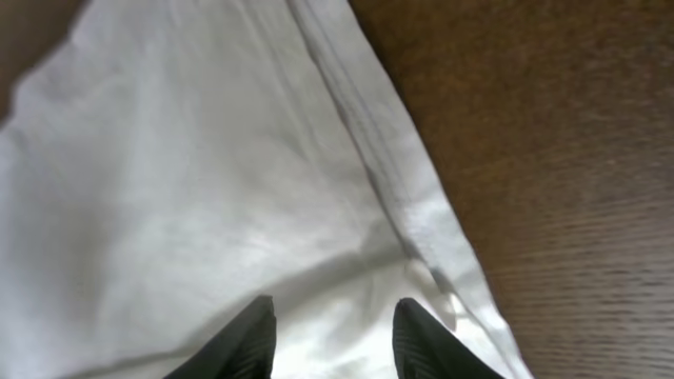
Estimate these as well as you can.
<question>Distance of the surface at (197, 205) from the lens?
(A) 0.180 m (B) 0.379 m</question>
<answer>(A) 0.180 m</answer>
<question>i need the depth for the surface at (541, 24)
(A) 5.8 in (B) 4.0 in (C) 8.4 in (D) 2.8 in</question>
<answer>(B) 4.0 in</answer>
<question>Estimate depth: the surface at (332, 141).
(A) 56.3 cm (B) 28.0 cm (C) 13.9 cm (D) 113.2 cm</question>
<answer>(C) 13.9 cm</answer>
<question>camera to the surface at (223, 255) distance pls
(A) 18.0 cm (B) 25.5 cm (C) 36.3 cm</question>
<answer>(A) 18.0 cm</answer>
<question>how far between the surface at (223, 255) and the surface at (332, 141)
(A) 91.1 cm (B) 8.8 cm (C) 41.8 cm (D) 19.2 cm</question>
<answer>(B) 8.8 cm</answer>
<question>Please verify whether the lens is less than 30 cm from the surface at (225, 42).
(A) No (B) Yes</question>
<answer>(B) Yes</answer>
